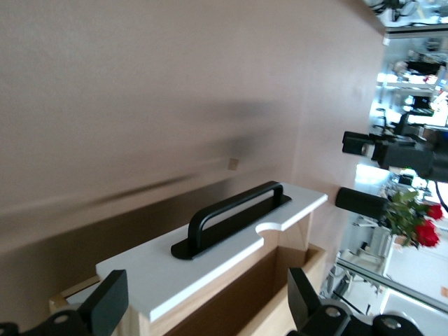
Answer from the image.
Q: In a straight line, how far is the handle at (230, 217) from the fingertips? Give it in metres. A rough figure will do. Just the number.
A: 0.17
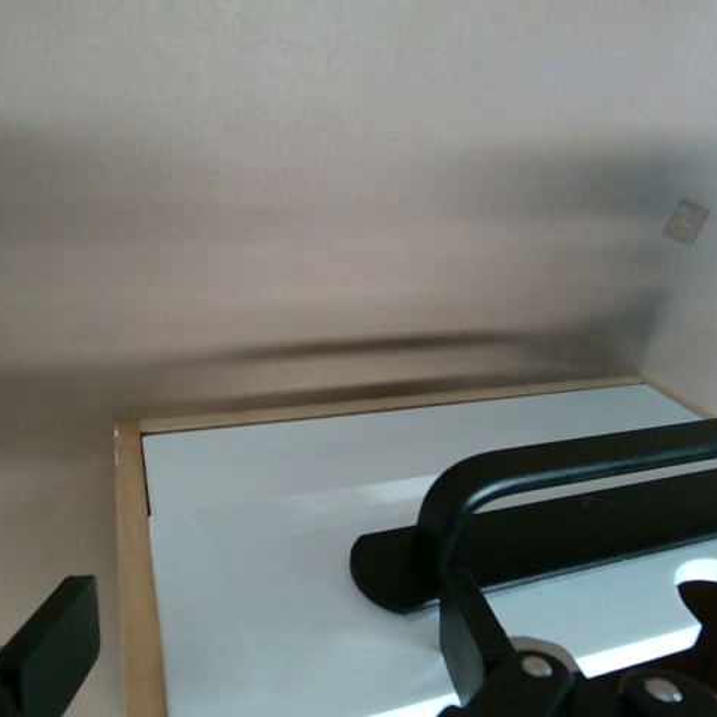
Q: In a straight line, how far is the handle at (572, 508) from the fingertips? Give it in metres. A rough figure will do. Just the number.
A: 0.13
